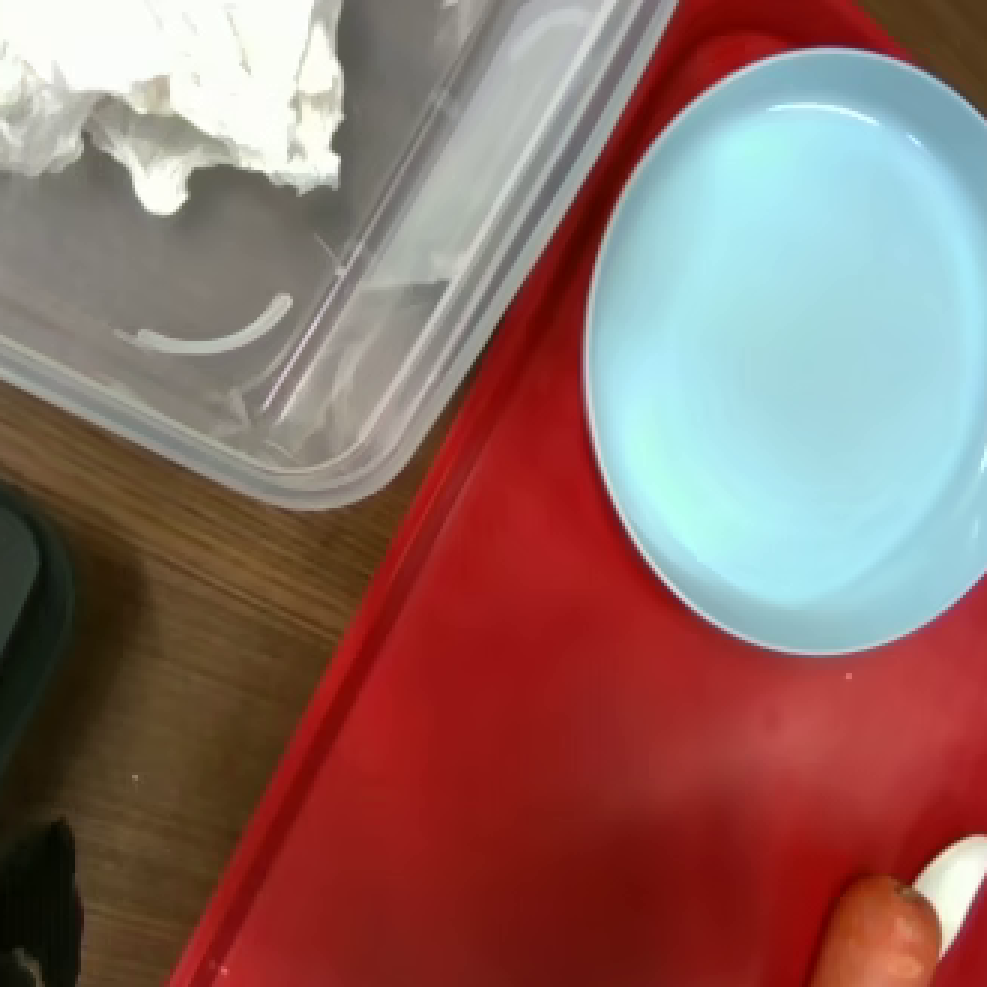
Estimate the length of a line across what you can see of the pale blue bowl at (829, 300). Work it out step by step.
Real span ≈ 18.8 cm
Opposite edges: (825, 52), (825, 653)
Span in the image = 653 − 52 = 601 px
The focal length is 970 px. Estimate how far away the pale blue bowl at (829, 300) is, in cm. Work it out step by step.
Depth = focal length × real span ÷ span in the image = 970 × 18.8 ÷ 601 = 30.3 cm
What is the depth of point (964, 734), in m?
0.37
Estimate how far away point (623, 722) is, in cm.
30.8
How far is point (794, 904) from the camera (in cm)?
34.6
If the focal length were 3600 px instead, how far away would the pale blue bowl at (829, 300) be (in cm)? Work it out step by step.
Depth = focal length × real span ÷ span in the image = 3600 × 18.8 ÷ 601 = 112.6 cm
